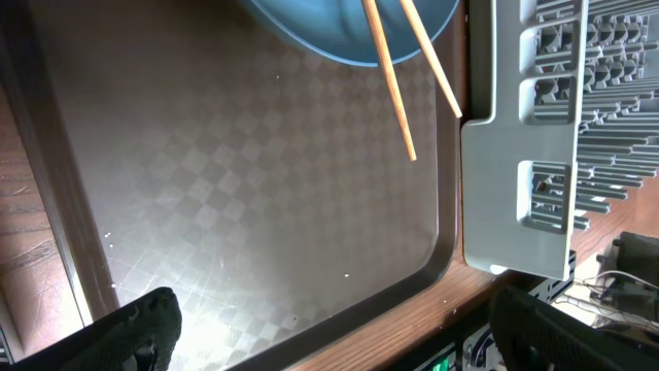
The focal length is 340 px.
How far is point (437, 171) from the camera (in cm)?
32.1
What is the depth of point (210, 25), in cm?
18.9
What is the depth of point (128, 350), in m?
0.076
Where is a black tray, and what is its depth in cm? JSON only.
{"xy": [220, 137], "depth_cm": 20.2}
